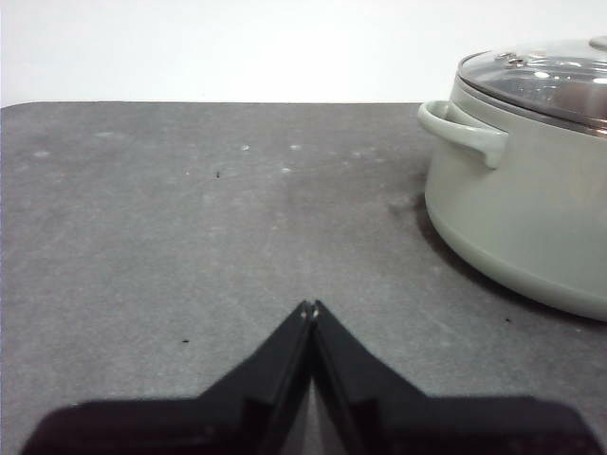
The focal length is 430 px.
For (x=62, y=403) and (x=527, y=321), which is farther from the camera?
(x=527, y=321)

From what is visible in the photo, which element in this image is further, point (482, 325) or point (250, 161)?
point (250, 161)

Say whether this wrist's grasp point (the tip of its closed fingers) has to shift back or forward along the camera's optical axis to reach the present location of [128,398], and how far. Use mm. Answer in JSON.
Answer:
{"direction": "forward", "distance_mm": 108}

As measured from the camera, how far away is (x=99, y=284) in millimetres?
318

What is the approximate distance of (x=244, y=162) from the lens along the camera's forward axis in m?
0.511

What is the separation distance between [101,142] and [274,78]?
0.294m

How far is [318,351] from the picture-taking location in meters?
0.103

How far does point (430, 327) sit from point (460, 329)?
2.1cm

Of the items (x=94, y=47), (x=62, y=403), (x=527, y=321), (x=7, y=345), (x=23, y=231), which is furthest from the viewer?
(x=94, y=47)

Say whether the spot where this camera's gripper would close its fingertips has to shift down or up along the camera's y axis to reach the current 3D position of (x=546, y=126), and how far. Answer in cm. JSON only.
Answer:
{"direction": "up", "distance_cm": 8.5}

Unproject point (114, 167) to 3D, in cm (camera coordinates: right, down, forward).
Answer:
(-22.0, -6.8, 48.5)

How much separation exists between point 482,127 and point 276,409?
25.4 cm

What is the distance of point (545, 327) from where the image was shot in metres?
0.298

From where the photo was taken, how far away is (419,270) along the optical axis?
1.137ft

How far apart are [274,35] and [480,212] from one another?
50.3 cm

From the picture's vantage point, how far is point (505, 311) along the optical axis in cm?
31.0

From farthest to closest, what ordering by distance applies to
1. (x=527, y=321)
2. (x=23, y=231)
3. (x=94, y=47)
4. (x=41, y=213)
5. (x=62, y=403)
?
(x=94, y=47)
(x=41, y=213)
(x=23, y=231)
(x=527, y=321)
(x=62, y=403)

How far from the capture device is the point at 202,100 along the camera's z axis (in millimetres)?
713

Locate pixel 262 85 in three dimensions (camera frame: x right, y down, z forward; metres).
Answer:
(-0.080, -0.235, 0.712)

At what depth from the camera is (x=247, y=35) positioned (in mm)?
670

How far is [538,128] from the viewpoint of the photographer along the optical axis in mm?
253

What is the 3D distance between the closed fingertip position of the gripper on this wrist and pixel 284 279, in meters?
0.200

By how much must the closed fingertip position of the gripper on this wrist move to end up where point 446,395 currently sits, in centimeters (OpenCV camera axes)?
(7.8, 7.0, 11.7)

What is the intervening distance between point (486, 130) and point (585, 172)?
0.060m

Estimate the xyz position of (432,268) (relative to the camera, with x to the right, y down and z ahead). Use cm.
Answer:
(9.8, 3.3, 35.0)

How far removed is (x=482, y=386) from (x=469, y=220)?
0.379 ft

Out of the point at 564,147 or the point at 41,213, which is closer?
the point at 564,147
